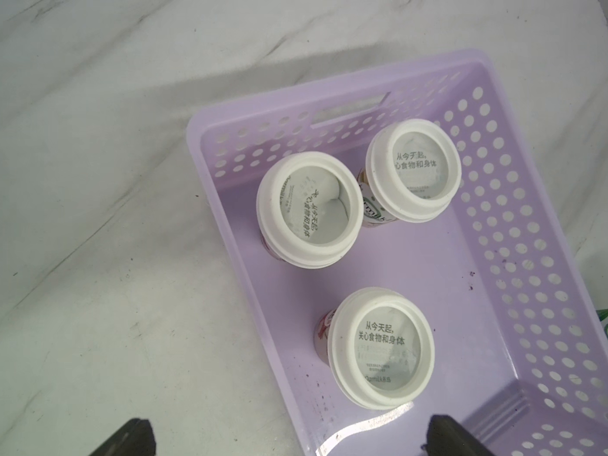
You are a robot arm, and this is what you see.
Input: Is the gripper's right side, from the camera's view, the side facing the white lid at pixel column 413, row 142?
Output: Yes.
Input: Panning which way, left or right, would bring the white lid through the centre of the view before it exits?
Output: Right.
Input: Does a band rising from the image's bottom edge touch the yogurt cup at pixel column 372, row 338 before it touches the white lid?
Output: Yes.
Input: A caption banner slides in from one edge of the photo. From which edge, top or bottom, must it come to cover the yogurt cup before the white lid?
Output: Bottom.
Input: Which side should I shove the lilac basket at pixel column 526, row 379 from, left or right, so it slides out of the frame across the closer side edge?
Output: Left.
